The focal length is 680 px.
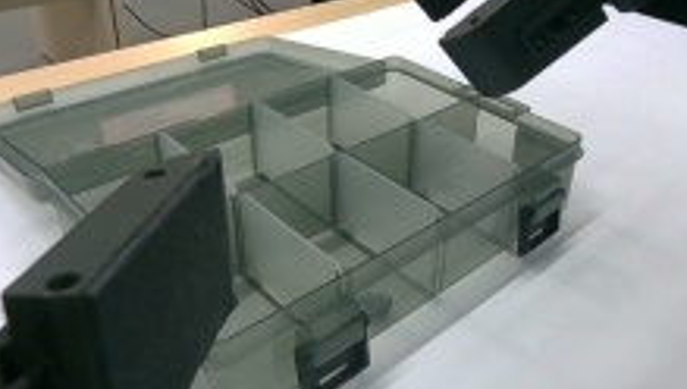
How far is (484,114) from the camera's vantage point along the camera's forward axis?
34.7cm

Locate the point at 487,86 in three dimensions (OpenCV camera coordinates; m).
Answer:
(0.040, -0.030, 0.181)

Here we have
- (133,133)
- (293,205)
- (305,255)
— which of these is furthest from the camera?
(133,133)

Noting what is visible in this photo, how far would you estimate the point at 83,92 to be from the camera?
16.85 inches

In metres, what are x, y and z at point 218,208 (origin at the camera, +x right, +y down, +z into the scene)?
(-0.015, 0.002, 0.086)

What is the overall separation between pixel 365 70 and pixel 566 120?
0.136 m

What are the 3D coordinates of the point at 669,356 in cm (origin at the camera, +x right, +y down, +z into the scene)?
(12.4, 6.2, 24.9)

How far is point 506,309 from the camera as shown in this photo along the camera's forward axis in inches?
10.77

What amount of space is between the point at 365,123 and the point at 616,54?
0.286m

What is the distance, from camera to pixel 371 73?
1.273 feet

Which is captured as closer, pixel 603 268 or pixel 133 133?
pixel 603 268

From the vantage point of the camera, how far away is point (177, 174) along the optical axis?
81mm

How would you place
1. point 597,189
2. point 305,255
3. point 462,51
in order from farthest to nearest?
point 597,189
point 305,255
point 462,51

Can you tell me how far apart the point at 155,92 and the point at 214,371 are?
0.263 m

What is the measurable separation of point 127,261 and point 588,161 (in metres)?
0.350

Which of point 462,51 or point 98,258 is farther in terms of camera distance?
point 462,51

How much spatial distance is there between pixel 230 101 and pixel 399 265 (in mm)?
218

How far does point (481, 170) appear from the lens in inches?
11.84

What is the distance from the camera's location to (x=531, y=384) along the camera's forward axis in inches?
9.49

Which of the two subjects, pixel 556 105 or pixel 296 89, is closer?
pixel 296 89

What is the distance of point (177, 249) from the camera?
75 mm

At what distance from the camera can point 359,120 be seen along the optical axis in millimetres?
355

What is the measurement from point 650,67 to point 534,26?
0.388 meters
